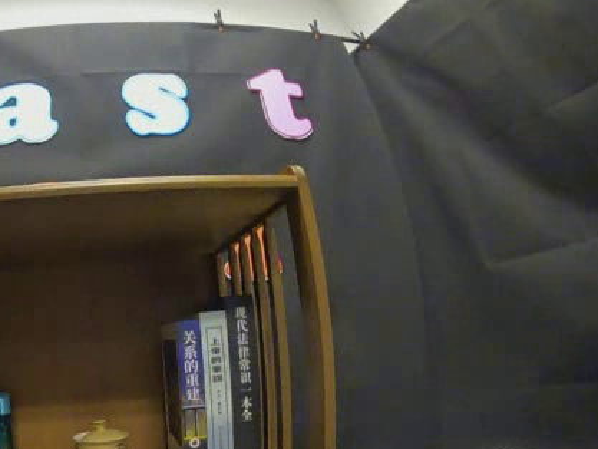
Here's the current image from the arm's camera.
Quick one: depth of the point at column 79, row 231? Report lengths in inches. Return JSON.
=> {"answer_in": 23.4}
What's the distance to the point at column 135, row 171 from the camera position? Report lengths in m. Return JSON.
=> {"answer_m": 1.625}
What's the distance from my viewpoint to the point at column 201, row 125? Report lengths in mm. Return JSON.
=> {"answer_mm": 1800}
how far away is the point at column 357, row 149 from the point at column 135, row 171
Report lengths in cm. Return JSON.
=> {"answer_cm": 95.0}
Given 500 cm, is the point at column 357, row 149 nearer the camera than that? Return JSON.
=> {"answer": true}
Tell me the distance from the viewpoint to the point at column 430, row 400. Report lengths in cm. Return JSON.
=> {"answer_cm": 177.3}
